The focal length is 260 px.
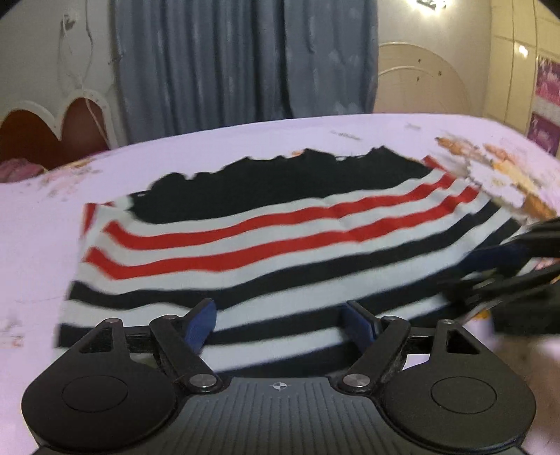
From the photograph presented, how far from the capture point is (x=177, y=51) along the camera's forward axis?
1035 millimetres

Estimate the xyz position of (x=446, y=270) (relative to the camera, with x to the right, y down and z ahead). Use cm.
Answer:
(12.9, 2.2, 17.6)

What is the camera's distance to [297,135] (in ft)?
1.397

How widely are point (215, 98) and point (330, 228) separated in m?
1.389

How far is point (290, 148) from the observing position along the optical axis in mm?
375

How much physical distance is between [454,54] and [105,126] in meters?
2.749

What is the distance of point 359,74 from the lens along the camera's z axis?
138.2 centimetres

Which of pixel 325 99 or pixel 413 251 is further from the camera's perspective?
pixel 325 99

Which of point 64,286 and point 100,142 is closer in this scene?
point 64,286

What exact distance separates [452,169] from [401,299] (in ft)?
1.036

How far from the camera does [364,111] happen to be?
5.038 feet

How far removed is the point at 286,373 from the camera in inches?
4.94

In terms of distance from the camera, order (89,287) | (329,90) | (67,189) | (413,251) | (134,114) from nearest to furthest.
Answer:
(89,287), (413,251), (67,189), (134,114), (329,90)

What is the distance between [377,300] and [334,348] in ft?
0.152

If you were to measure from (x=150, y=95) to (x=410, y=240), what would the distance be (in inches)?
57.45

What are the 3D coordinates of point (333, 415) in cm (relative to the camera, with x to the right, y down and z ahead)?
(1.2, 3.9, 5.0)

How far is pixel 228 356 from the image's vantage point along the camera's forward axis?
0.132m

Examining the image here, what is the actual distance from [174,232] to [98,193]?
0.178 meters

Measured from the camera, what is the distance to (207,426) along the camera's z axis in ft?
0.147

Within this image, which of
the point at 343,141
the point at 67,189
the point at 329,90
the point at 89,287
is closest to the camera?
the point at 89,287

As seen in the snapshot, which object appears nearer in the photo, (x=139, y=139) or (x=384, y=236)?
(x=384, y=236)

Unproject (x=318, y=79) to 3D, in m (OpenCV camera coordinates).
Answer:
(0.219, -0.969, 1.327)

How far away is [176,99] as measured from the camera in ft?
3.897
